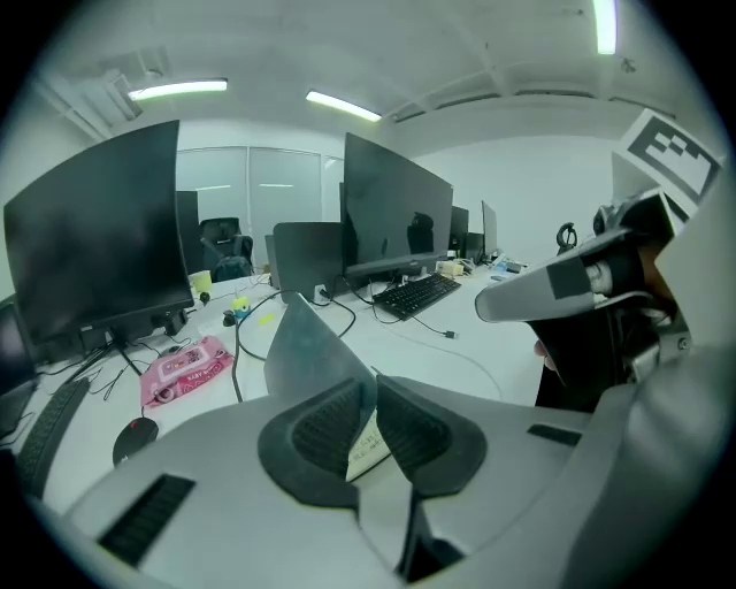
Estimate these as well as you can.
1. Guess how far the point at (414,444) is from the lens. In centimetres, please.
Depth: 6.9 cm.
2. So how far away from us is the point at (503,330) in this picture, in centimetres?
Its depth is about 37.9 cm.
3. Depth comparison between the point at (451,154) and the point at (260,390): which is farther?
The point at (451,154), it's more distant.
